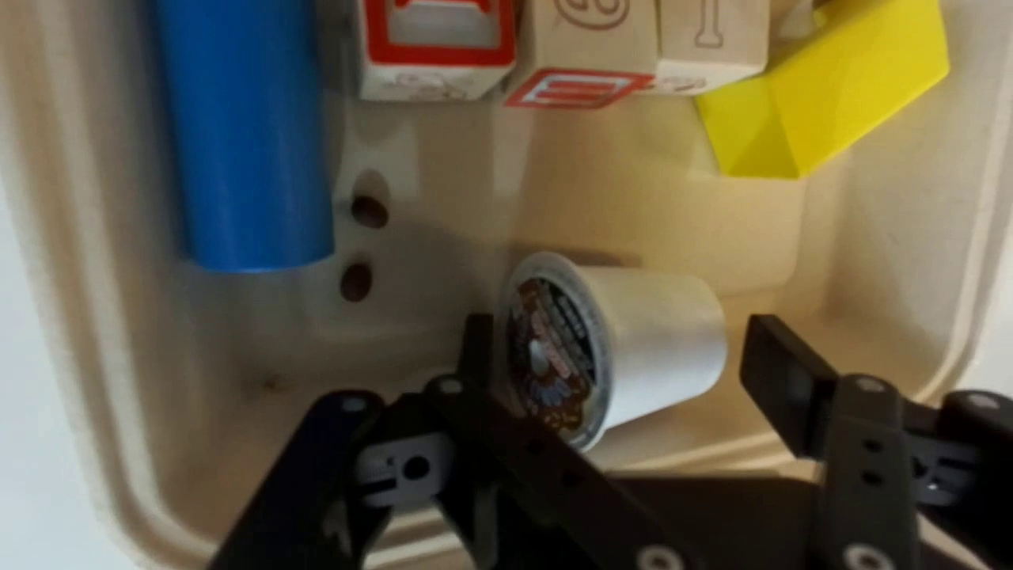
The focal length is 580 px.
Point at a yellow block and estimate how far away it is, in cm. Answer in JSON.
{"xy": [824, 96], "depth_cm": 14.9}
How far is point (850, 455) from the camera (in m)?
0.091
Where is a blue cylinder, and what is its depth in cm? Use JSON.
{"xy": [249, 142], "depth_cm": 11.5}
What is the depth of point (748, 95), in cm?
15.1
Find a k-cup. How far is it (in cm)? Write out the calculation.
Position in the image: (656, 340)
Opposite edges: (591, 446), (622, 268)
Apparent span = √((622 - 591)² + (446 - 268)²) = 181 px
Physical span ≈ 4.2 cm
Distance from the camera = focal length × physical span / apparent span = 580 × 4.2 / 181 = 13.5 cm
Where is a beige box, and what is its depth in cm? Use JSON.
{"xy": [970, 317], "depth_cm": 18.1}
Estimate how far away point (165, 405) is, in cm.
11.8
